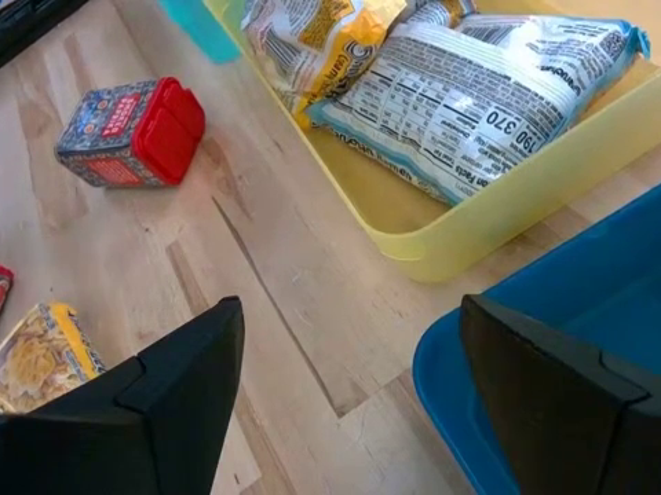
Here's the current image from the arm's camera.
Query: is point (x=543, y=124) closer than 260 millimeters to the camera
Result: Yes.
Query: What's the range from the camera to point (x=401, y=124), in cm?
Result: Close to 21.8 centimeters.
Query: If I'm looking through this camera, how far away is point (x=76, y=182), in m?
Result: Estimated at 0.358 meters.
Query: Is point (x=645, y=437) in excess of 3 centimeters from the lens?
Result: Yes.
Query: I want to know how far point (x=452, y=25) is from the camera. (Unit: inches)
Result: The camera is 9.1 inches from point (x=452, y=25).
